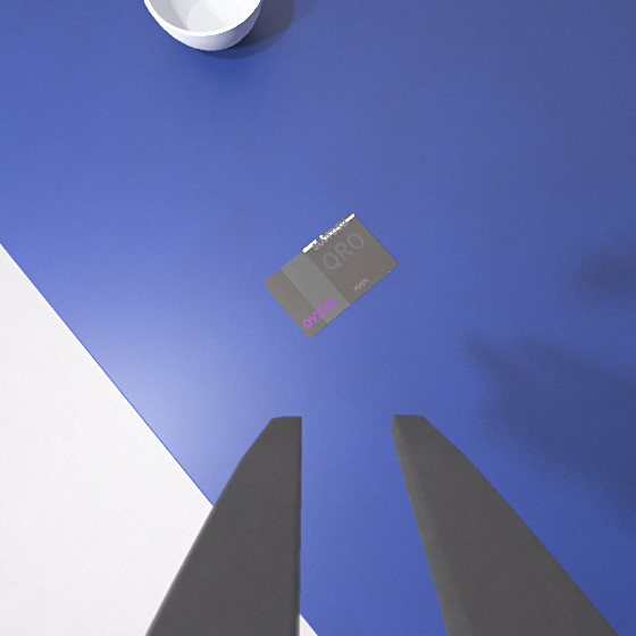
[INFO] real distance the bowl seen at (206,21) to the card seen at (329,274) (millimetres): 233
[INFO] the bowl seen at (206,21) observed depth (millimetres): 293
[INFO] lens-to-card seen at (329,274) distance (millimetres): 266
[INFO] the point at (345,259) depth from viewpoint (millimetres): 267
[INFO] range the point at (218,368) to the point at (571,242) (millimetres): 276
